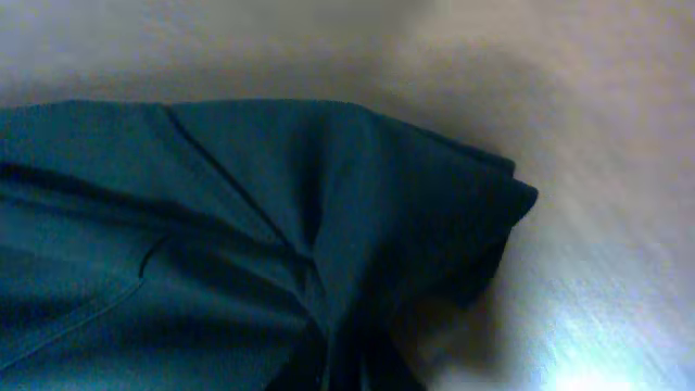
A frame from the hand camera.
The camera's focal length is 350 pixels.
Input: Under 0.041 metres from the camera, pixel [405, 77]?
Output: No.
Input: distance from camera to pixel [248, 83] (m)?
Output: 0.112 metres from the camera.
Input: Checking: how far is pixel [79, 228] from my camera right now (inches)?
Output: The depth is 5.0 inches.
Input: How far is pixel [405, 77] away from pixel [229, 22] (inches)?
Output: That's roughly 2.4 inches.
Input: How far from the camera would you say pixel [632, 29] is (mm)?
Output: Looks like 84 millimetres.
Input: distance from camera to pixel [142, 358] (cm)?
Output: 11.5 centimetres or so.
